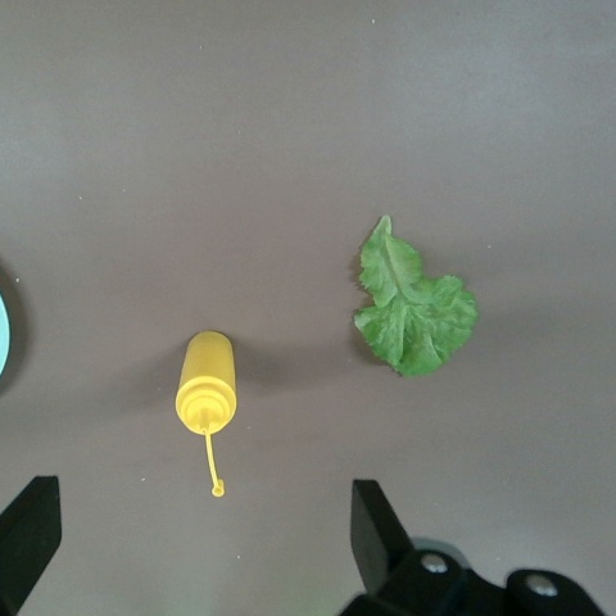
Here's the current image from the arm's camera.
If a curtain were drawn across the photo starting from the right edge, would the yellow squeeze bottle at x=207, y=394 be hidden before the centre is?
no
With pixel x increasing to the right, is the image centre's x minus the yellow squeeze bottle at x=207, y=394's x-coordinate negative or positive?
positive
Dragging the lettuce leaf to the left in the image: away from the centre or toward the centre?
toward the centre
